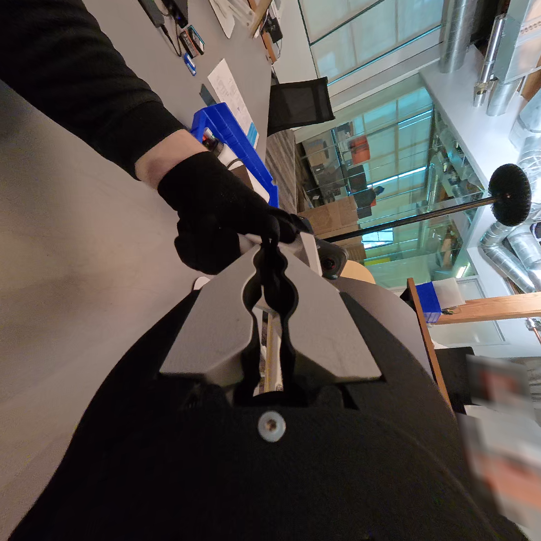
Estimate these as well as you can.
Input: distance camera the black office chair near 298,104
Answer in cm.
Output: It's 150.1cm away.
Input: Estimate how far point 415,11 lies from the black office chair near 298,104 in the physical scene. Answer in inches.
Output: roughly 167.5in
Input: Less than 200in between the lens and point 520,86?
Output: Yes.
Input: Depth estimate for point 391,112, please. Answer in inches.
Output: Approximately 178.9in.
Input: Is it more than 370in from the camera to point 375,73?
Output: No.
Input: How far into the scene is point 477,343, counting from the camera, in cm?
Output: 308.3cm.
